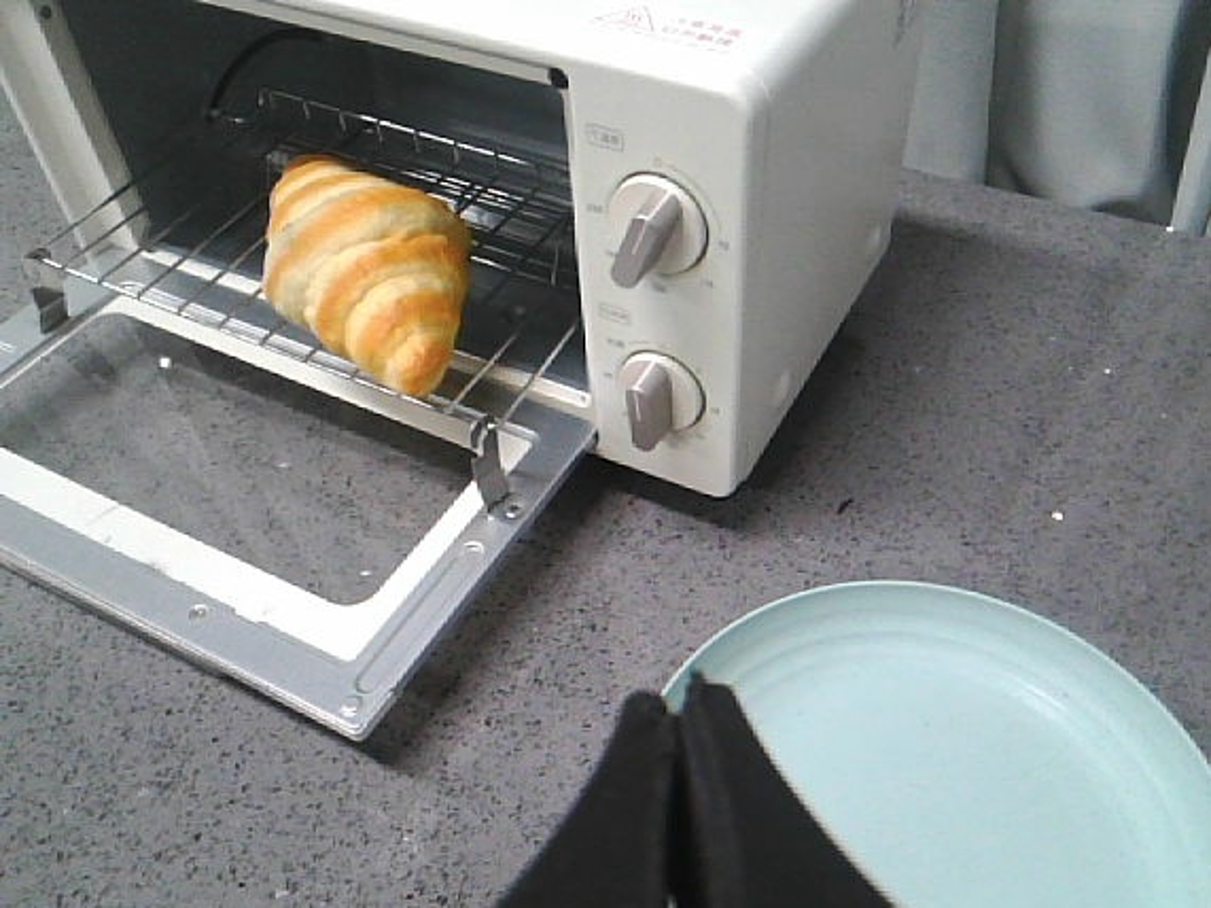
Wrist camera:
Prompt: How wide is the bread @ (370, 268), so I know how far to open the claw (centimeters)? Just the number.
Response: 8.0

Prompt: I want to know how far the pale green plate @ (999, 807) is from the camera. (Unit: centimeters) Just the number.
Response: 35.9

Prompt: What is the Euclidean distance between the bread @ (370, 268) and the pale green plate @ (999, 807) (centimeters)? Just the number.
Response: 30.0

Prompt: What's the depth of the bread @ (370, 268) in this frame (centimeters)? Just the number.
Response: 39.5

